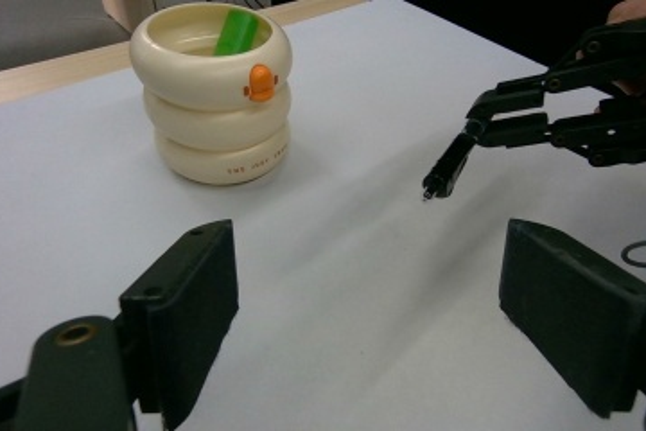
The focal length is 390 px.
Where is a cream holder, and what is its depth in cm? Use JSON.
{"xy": [216, 97], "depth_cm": 23.2}
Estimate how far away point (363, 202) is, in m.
0.300
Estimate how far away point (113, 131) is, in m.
0.322
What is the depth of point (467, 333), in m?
0.235
